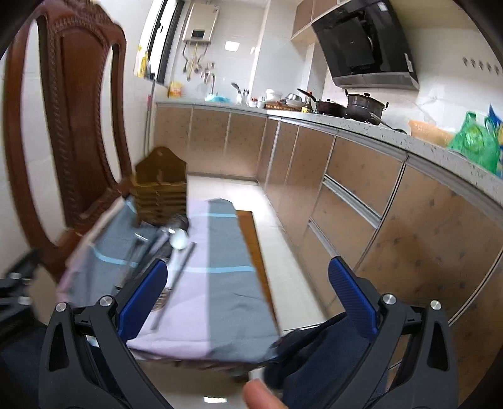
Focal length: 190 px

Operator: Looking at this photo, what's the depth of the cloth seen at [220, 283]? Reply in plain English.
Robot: The distance between the lens and the cloth seen at [220, 283] is 13.5 in.
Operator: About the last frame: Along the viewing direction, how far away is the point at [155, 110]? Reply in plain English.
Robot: The distance from the camera to the point at [155, 110] is 60.0 in.
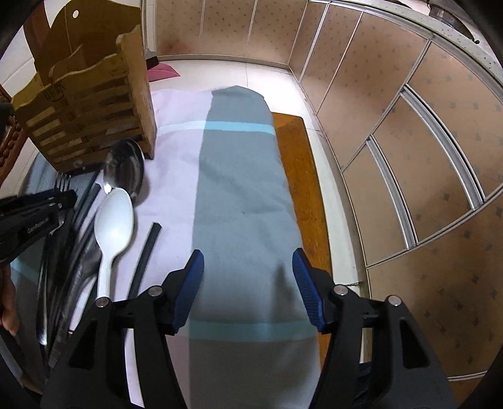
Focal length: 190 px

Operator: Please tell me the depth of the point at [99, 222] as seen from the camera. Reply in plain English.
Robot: Relative to the camera, the point at [99, 222] sits at a depth of 4.9 in.
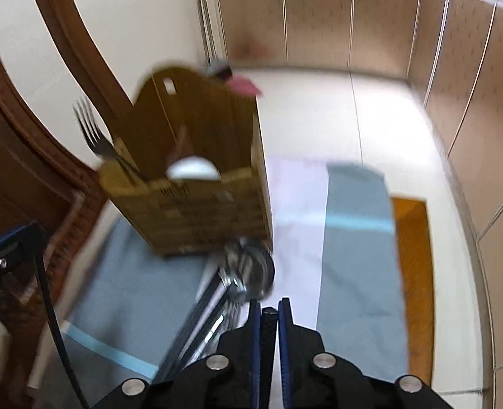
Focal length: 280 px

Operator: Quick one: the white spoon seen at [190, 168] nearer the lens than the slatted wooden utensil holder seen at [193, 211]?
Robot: Yes.
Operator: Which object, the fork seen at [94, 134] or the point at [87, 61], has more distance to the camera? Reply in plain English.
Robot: For the fork seen at [94, 134] versus the point at [87, 61], the deeper object is the point at [87, 61].
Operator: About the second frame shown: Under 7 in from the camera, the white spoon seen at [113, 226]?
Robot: Yes.
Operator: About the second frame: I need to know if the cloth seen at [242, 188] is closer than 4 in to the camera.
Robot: No.
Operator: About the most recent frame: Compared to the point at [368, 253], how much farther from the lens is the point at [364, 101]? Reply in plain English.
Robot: The range offset of the point at [364, 101] beyond the point at [368, 253] is 39.3 in.
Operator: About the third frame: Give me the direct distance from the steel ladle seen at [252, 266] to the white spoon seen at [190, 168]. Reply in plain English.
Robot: The estimated distance from the white spoon seen at [190, 168] to the steel ladle seen at [252, 266] is 4.6 in.
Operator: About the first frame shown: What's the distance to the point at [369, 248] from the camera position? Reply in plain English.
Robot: The estimated depth of the point at [369, 248] from the camera is 22.0 in.
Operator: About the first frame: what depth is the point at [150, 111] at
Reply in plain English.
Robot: The range from the camera to the point at [150, 111] is 51.1 in.
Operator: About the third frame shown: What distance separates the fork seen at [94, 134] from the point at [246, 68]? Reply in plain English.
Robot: Straight-line distance, the fork seen at [94, 134] to the point at [246, 68]: 64.9 in.
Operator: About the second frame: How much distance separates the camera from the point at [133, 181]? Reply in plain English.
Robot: The camera sees the point at [133, 181] at a depth of 5.7 in.
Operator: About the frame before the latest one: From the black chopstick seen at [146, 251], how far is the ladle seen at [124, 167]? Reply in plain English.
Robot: The real-world distance between the black chopstick seen at [146, 251] and the ladle seen at [124, 167] is approximately 3.0 in.
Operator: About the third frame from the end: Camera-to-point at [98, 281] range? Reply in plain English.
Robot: The distance between the camera and the point at [98, 281] comes out to 10.5 in.
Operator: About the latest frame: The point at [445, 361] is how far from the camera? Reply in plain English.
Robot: Looking through the camera, the point at [445, 361] is about 19.7 in away.
